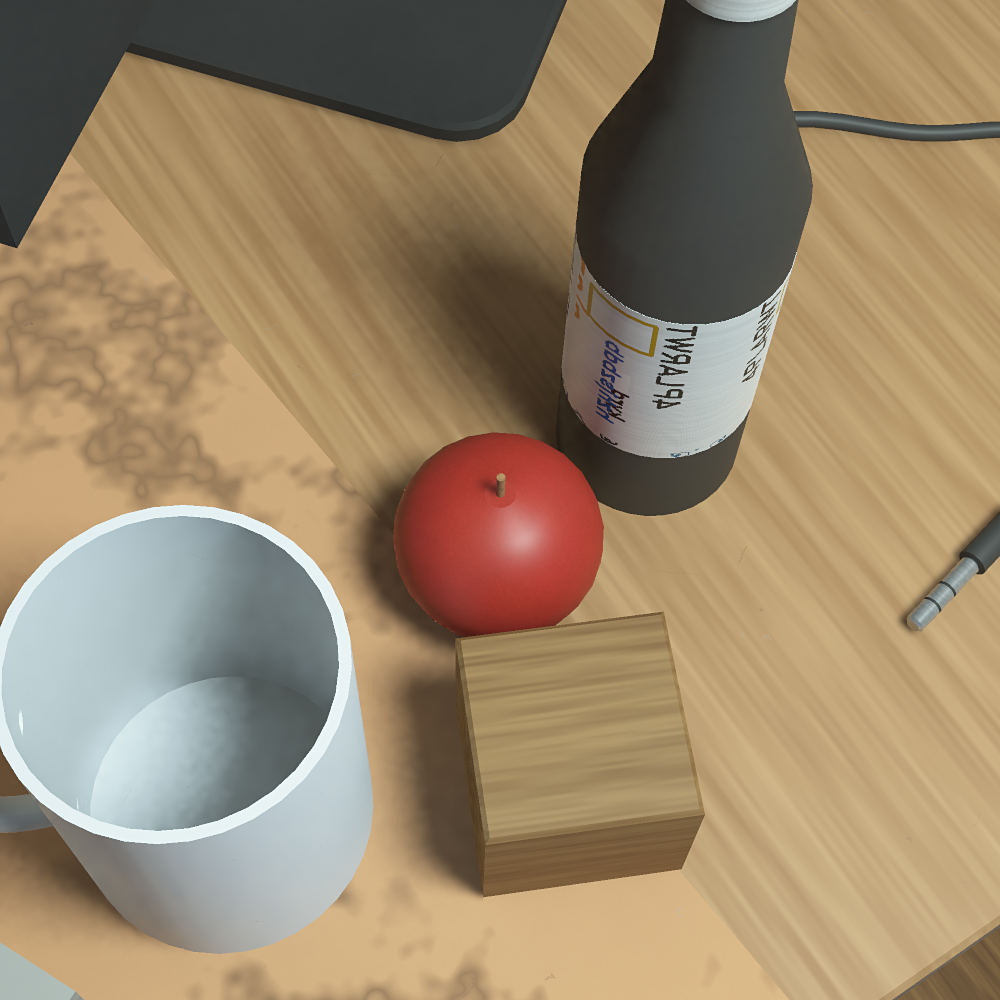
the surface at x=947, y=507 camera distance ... 0.572 meters
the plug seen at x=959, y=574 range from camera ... 0.553 meters
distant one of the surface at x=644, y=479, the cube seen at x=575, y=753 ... The surface at x=644, y=479
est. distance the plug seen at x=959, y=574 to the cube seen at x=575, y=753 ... 0.155 meters
